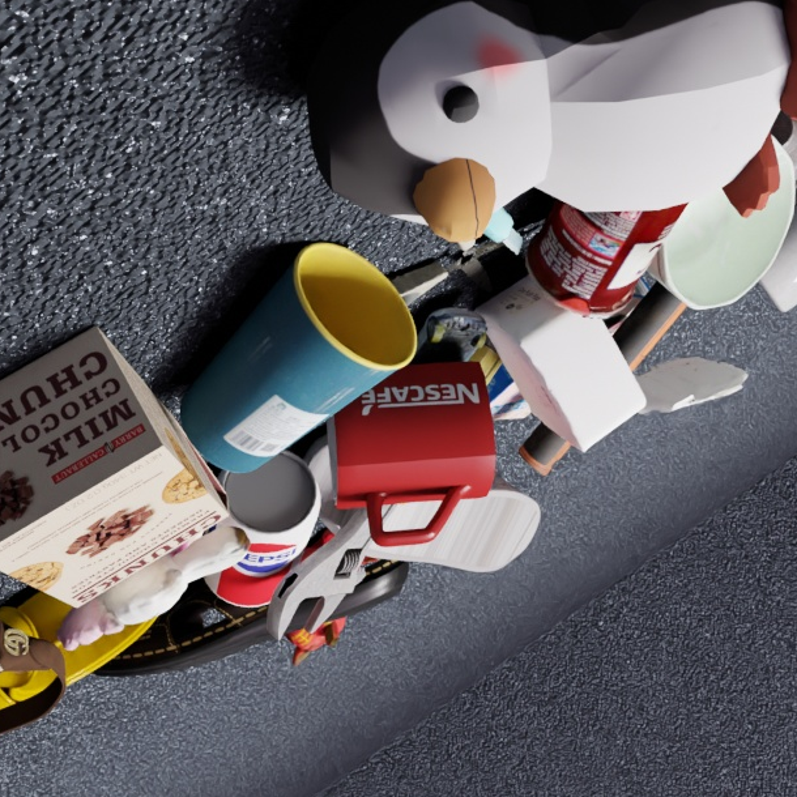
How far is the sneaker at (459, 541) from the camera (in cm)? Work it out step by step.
Opposite edges: (309, 468), (539, 525)
Physical size across the line of sight ≈ 18.3 cm
Size in the image = √((539 − 309)² + (525 − 468)²) = 237 px
Focal length ≈ 1200 px
Depth = focal length × physical size ÷ size in the image = 1200 × 18.3 ÷ 237 = 92.7 cm
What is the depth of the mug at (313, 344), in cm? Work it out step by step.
Opposite edges: (181, 425), (389, 280)
Physical size across the line of sight ≈ 13.4 cm
Size in the image = √((389 − 181)² + (425 − 280)²) = 254 px
Depth = focal length × physical size ÷ size in the image = 1200 × 13.4 ÷ 254 = 63.3 cm
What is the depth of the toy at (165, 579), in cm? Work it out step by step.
Opposite edges: (59, 641), (247, 538)
Physical size across the line of sight ≈ 13.1 cm
Size in the image = √((247 − 59)² + (641 − 538)²) = 214 px
Depth = focal length × physical size ÷ size in the image = 1200 × 13.1 ÷ 214 = 73.5 cm
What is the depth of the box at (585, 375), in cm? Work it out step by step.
Opposite edges: (513, 284), (615, 429)
Physical size across the line of sight ≈ 11.7 cm
Size in the image = √((615 − 513)² + (429 − 284)²) = 177 px
Depth = focal length × physical size ÷ size in the image = 1200 × 11.7 ÷ 177 = 79.3 cm
